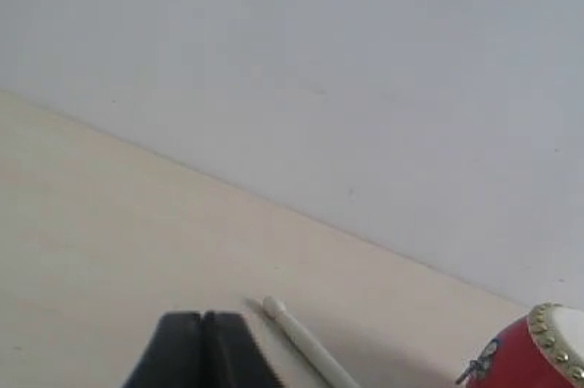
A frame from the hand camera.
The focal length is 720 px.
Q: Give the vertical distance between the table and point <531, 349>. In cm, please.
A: It's 9 cm up.
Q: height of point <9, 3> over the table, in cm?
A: Its height is 8 cm.
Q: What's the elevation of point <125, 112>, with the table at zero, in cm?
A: It's 3 cm up.
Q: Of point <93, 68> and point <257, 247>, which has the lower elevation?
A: Point <257, 247> is lower.
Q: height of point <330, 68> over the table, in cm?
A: It's 14 cm up.
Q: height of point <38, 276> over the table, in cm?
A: Its height is 0 cm.
